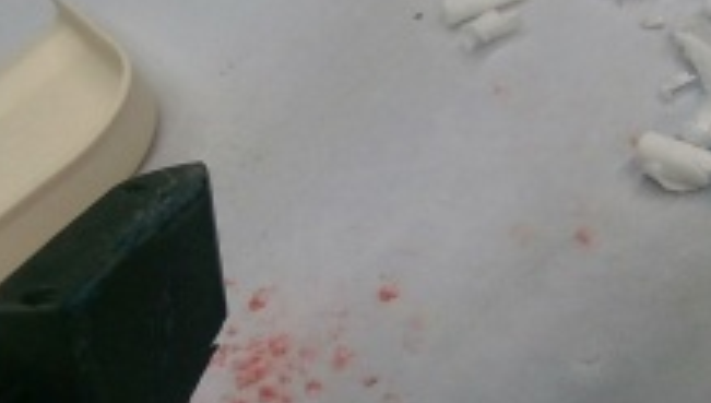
the spot at (103, 63) z-depth ... 9.5 inches
the spot at (73, 365) distance to camera ... 2.9 inches
the spot at (185, 47) camera range ... 9.8 inches
nearest pick (the spot at (312, 139), the spot at (466, 181)) ... the spot at (466, 181)
camera depth of the spot at (211, 11) ... 10.2 inches
the spot at (273, 342) observed depth ... 6.5 inches
dist the spot at (103, 63) to the spot at (73, 365) ... 7.3 inches
